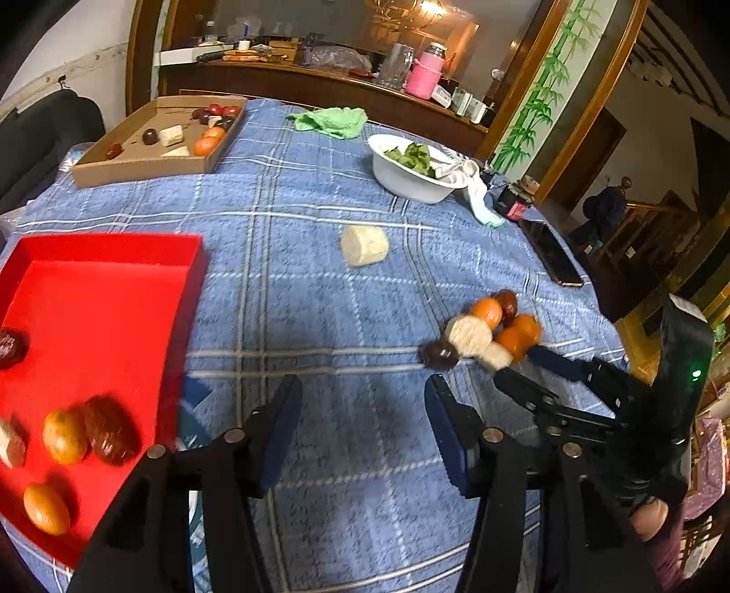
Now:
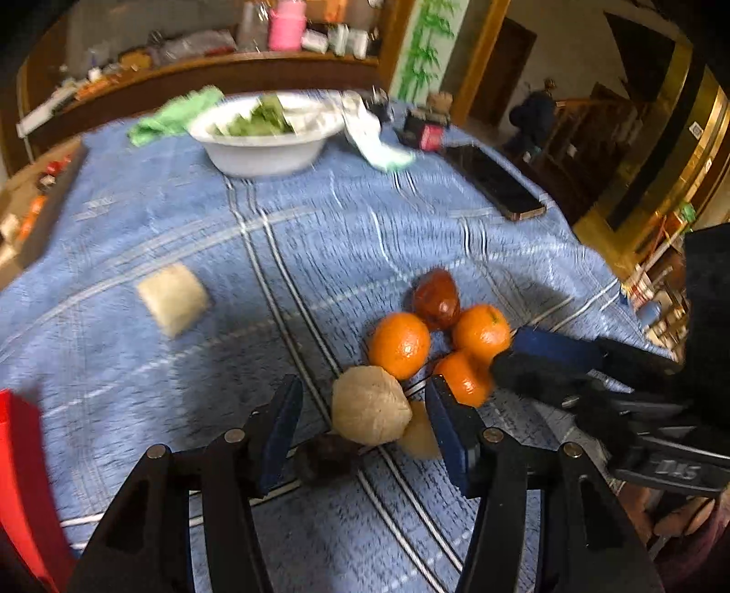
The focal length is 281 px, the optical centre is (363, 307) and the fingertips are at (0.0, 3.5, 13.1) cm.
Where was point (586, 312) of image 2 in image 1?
[591, 351]
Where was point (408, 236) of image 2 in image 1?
[494, 268]
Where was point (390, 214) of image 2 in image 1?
[487, 251]
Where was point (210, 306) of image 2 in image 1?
[379, 260]
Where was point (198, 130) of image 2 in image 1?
[374, 146]
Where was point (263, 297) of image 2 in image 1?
[411, 268]
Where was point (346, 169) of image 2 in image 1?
[459, 213]
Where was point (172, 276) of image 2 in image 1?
[375, 231]
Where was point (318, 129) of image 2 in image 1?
[450, 180]
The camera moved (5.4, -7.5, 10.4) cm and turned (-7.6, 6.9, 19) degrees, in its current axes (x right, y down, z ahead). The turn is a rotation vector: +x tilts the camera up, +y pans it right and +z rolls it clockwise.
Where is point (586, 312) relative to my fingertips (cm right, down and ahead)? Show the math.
Same point in image 1: (591, 351)
Lens distortion: too large to triangulate
Depth by eye ≈ 19.4 cm
Right of the camera ≈ 20.1 cm
Down from the camera ≈ 0.5 cm
From the fingertips = (right, down, depth) − fingertips = (20.1, 0.5, 19.4) − (0.0, 3.5, 13.1) = (20.1, -3.0, 6.3) cm
Between the fingers? no
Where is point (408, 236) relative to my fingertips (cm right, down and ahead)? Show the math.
Same point in image 1: (494, 268)
Lens distortion: too large to triangulate
Depth by eye ≈ 20.3 cm
Right of the camera = (x − centre x) × depth ÷ focal length = (408 − 363) × 20.3 ÷ 281 = 3.3 cm
Down from the camera = (y − centre y) × depth ÷ focal length = (236 − 307) × 20.3 ÷ 281 = -5.1 cm
From the fingertips = (right, down, depth) − fingertips = (3.3, -5.1, 20.3) − (0.0, 3.5, 13.1) = (3.3, -8.6, 7.2) cm
Between the fingers? no
